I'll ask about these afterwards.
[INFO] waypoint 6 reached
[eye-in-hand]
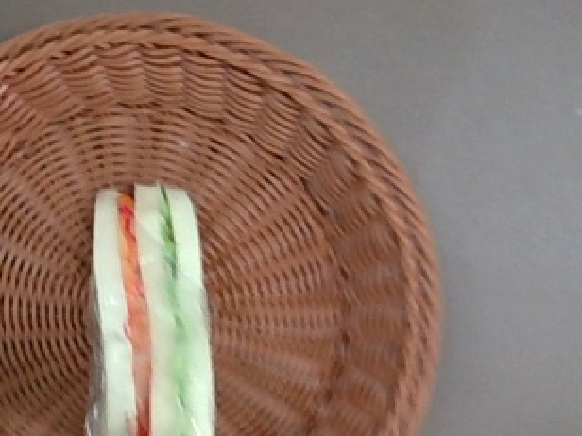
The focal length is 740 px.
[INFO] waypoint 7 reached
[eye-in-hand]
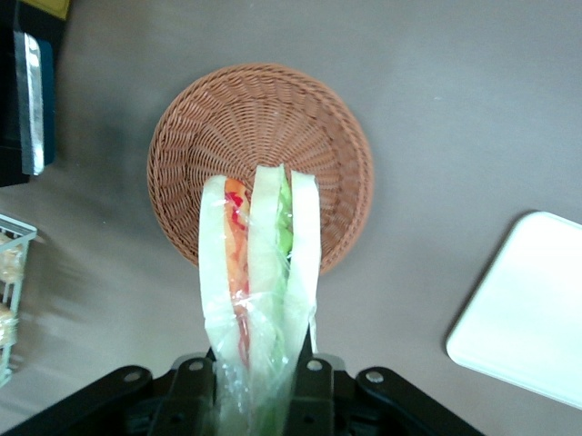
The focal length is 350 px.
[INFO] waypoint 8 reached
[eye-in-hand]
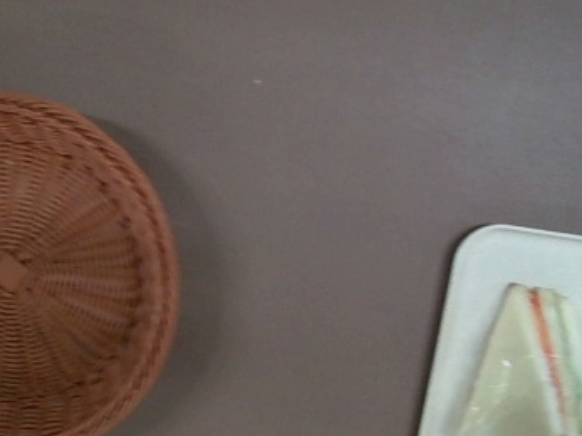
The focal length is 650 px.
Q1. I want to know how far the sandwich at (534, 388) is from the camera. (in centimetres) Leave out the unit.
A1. 54.3

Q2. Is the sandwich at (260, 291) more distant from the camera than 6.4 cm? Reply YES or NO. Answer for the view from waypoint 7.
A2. YES.

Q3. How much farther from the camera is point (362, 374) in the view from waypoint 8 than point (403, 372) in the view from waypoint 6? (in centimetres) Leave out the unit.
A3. 18.4

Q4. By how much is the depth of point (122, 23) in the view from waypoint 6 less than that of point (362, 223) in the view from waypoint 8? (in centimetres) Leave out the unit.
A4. 19.2

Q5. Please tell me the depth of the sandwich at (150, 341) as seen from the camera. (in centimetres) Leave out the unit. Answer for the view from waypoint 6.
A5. 32.5

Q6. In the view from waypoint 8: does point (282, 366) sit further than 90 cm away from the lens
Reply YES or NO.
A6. NO.

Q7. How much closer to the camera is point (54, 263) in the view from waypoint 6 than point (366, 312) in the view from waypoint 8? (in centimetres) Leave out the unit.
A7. 16.0

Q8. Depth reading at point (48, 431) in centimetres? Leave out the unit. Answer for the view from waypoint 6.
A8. 38.4

